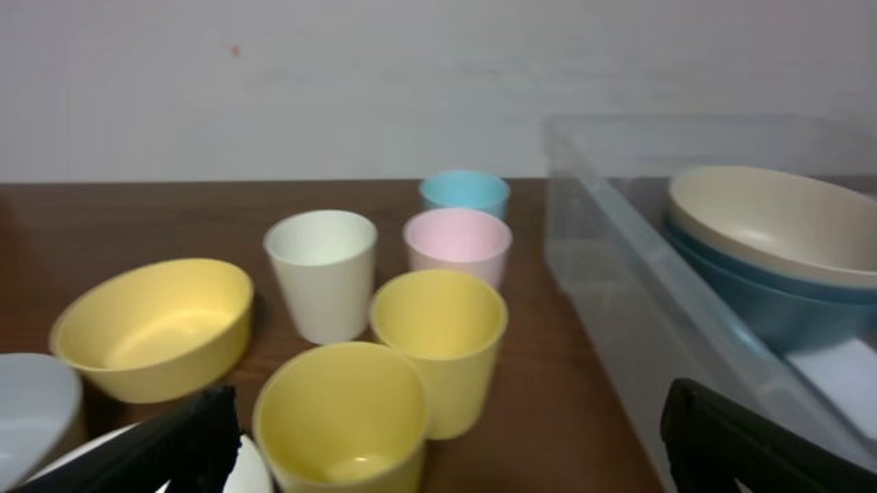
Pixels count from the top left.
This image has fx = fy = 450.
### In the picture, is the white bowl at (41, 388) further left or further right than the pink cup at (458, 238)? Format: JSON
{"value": "left"}

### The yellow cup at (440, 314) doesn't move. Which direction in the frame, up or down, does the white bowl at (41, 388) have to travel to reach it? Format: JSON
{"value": "up"}

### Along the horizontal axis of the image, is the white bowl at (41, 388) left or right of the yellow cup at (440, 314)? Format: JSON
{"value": "left"}

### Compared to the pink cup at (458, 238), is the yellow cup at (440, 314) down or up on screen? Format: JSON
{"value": "down"}

